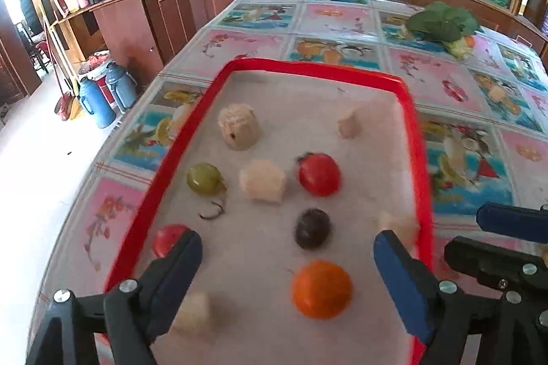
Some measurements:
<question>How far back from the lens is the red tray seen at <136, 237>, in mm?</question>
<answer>156 millimeters</answer>
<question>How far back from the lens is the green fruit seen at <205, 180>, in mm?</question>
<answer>182 millimeters</answer>
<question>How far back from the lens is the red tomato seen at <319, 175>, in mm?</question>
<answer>179 millimeters</answer>
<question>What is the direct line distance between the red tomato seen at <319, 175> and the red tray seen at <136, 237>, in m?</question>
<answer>0.140 meters</answer>
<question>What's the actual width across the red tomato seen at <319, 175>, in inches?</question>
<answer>1.2 inches</answer>
